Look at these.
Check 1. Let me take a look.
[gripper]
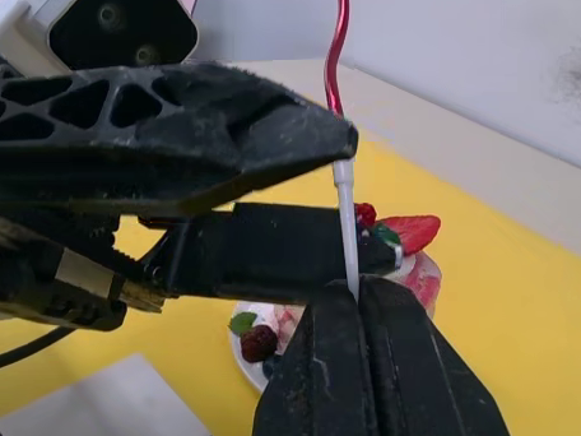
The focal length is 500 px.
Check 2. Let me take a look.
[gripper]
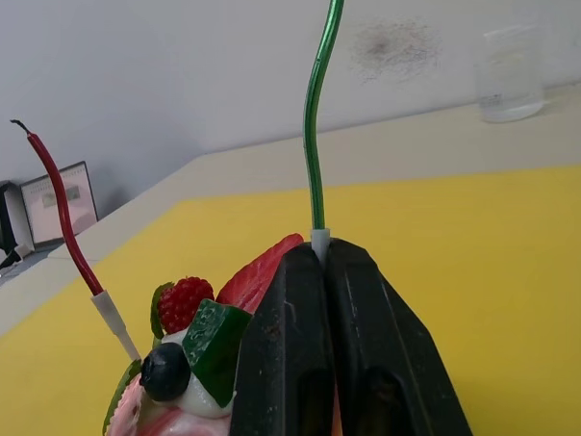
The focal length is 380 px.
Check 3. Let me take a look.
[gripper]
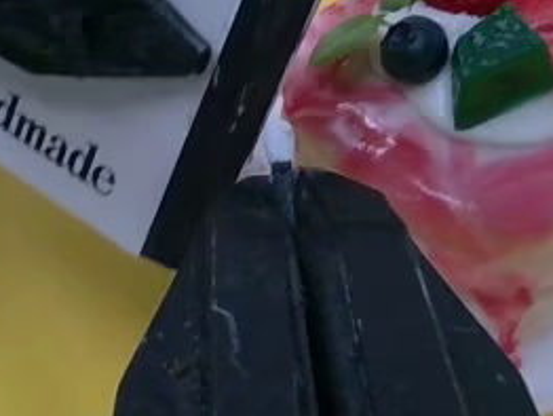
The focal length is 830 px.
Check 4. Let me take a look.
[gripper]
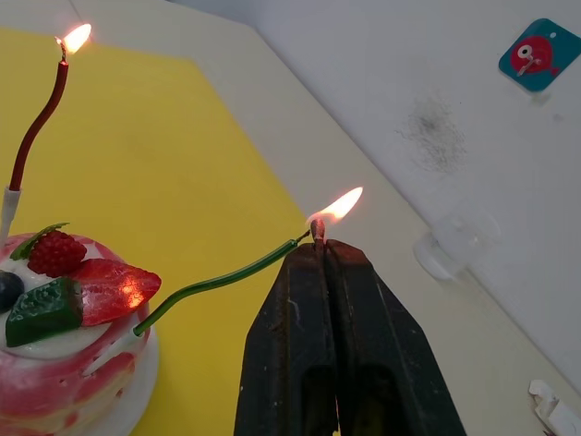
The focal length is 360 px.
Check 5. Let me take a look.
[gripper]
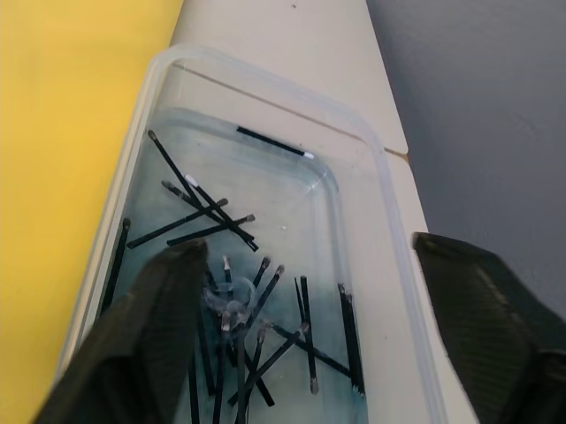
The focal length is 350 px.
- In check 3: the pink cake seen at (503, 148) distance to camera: 17.0 cm.
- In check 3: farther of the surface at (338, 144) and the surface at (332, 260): The surface at (338, 144).
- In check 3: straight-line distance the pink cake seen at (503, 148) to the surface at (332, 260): 10.4 cm.
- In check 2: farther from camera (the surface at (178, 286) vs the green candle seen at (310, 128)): The surface at (178, 286).
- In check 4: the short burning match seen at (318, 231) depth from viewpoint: 10.4 cm.
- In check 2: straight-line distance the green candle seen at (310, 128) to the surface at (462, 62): 51.4 cm.
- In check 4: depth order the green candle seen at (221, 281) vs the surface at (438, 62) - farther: The surface at (438, 62).
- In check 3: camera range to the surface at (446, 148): 17.1 cm.
